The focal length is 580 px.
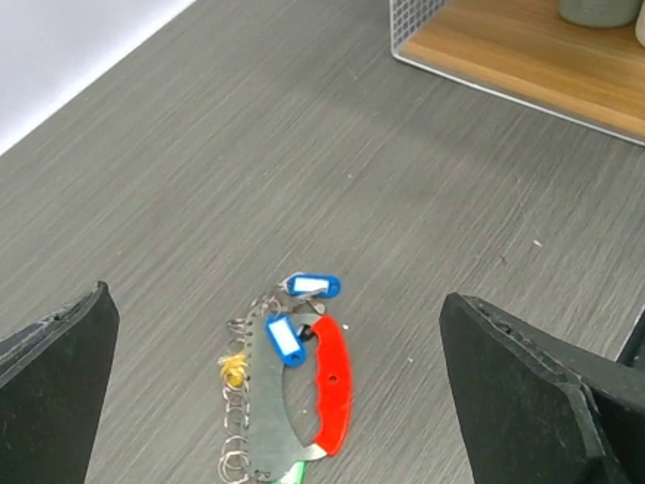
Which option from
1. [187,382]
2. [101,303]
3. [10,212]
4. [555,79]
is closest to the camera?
[101,303]

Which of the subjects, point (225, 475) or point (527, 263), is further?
point (527, 263)

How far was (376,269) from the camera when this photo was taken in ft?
1.718

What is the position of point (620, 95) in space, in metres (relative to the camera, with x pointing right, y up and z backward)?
(0.294, 0.145, -0.576)

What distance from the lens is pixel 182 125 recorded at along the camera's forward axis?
68.0 centimetres

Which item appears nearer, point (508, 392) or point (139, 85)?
point (508, 392)

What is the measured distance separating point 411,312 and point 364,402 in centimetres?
8.8

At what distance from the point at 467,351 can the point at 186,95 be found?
2.134 feet

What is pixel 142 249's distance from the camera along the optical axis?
579 mm

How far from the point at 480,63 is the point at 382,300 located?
0.997ft

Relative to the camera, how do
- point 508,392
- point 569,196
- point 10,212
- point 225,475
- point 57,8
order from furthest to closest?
point 57,8 > point 10,212 > point 569,196 > point 225,475 > point 508,392

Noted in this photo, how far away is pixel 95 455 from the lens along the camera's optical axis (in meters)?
0.462

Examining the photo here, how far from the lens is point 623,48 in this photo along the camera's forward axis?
61.0cm

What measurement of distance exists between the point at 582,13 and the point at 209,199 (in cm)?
44.3

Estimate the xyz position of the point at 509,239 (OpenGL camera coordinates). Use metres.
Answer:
(0.167, 0.003, -0.520)

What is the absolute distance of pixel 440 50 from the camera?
26.01 inches

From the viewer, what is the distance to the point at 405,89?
655mm

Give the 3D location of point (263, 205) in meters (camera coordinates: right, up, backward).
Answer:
(-0.061, 0.038, -0.588)

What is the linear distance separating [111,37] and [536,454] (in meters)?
0.831

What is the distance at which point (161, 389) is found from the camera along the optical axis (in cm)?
48.7

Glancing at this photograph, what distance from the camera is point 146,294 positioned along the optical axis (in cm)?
54.5

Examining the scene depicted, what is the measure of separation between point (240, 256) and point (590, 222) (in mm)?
320
